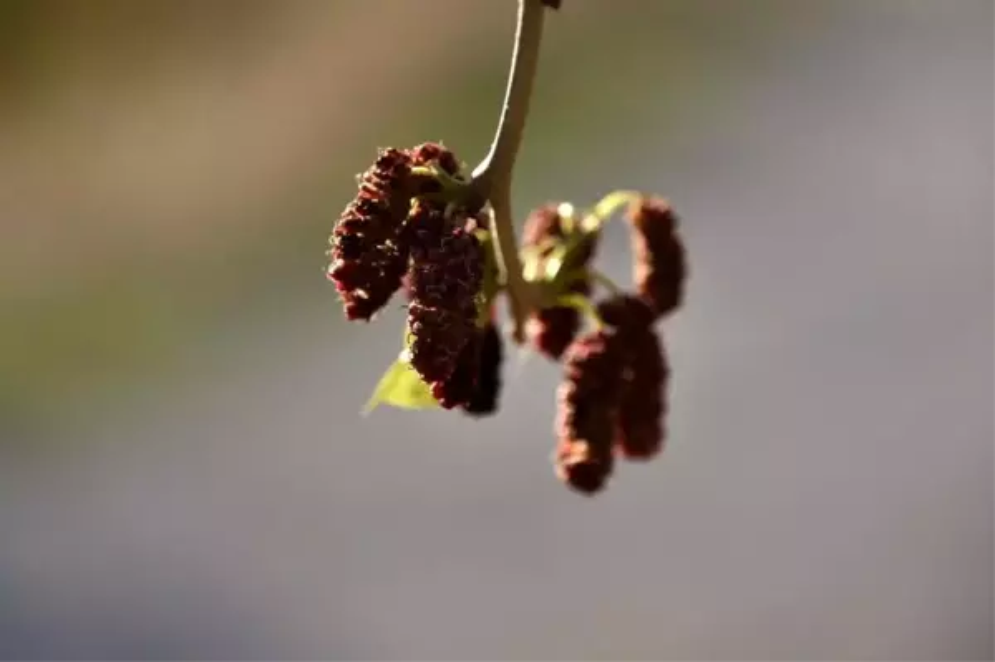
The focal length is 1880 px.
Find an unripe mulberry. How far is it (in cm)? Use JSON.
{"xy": [441, 289], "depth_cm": 24.6}
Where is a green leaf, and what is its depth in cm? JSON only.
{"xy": [402, 389], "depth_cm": 30.4}
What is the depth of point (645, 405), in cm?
33.4
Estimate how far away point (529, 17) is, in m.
0.264
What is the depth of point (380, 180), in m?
0.256
